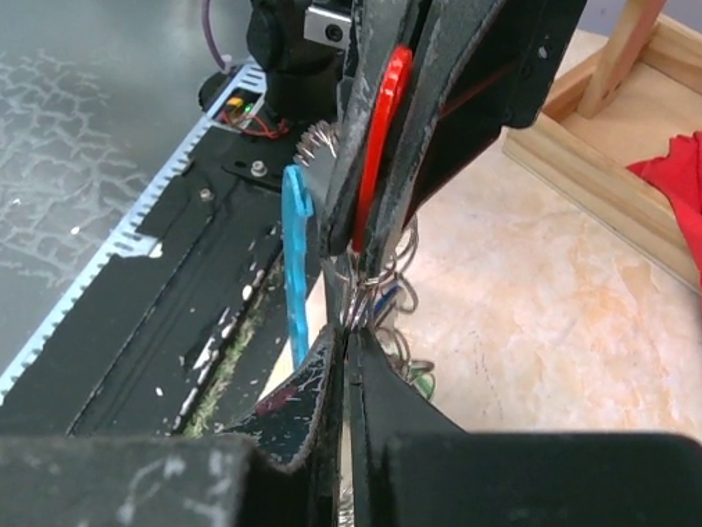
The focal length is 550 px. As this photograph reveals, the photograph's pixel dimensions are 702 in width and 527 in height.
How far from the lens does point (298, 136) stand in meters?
0.497

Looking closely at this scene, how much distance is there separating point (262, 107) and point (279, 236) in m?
0.142

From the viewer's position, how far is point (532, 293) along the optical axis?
427 millimetres

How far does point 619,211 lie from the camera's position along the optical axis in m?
0.445

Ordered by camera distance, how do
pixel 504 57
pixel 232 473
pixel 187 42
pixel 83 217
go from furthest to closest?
pixel 187 42 → pixel 83 217 → pixel 504 57 → pixel 232 473

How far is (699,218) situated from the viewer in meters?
0.401

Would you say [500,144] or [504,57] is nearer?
[504,57]

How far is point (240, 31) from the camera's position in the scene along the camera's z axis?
0.590 m

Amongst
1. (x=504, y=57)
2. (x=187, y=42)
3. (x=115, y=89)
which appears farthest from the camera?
(x=187, y=42)

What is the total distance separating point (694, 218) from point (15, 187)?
0.544 metres

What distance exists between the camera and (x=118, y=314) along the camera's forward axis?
1.314ft

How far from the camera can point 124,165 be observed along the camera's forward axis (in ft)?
1.567

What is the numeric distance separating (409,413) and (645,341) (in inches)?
15.18

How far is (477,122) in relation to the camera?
158 millimetres

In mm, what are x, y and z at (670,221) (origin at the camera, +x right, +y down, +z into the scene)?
(247, -33, 411)

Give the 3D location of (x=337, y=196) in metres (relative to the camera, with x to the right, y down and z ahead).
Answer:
(-0.003, -0.014, 0.110)

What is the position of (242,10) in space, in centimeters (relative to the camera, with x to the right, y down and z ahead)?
(-12.2, -28.5, 61.2)

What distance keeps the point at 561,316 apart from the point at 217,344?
26.1cm

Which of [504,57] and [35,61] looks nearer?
[504,57]

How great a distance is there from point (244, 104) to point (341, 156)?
448 millimetres

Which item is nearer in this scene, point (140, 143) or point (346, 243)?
point (346, 243)

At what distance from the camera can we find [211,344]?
39.6 centimetres

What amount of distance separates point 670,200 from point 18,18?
2.161 feet
